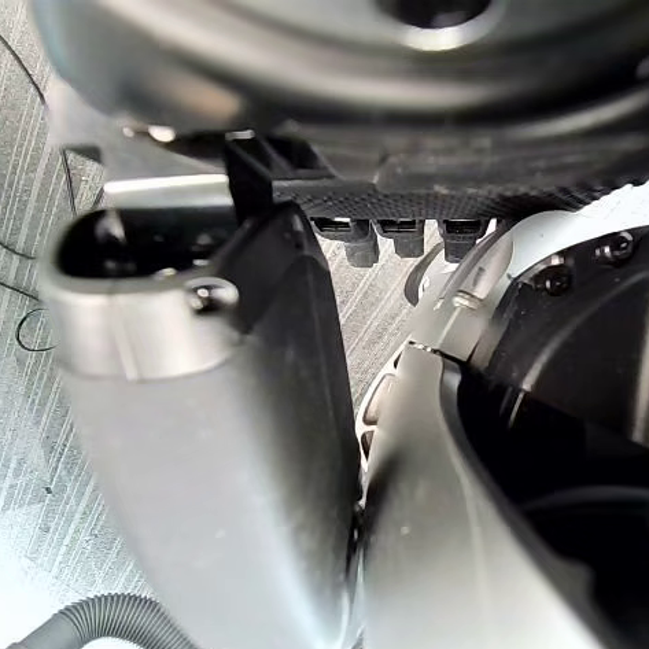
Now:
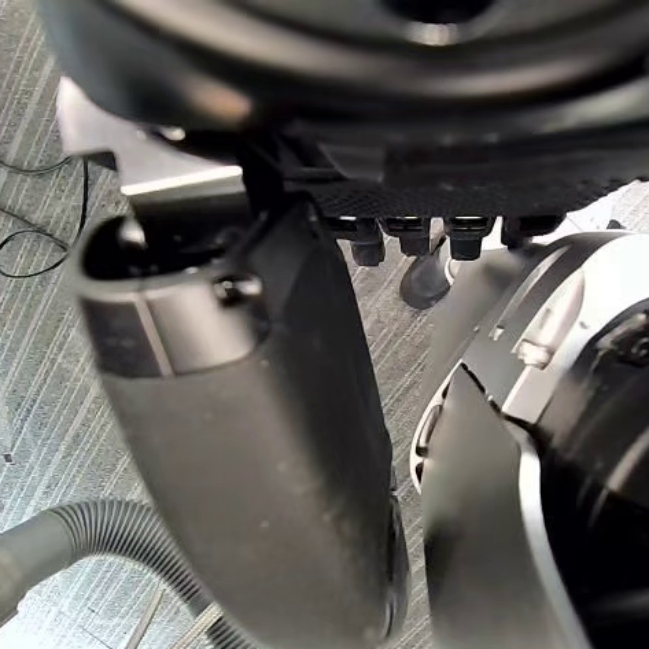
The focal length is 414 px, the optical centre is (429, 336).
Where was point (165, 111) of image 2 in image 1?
on the gripper
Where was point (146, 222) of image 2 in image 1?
on the gripper
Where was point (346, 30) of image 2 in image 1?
moved
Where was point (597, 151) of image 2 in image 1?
on the gripper
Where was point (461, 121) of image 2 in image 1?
on the gripper
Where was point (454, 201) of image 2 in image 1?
on the gripper
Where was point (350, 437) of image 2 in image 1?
on the gripper
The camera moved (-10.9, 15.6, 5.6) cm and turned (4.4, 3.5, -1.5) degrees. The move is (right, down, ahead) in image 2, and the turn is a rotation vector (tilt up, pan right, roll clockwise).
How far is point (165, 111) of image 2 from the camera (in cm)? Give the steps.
In image 1: it moves with the camera, so can't triangulate
Depth: about 4.6 cm
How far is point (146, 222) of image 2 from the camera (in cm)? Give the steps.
In image 1: it moves with the camera, so can't triangulate
Depth: about 5.0 cm
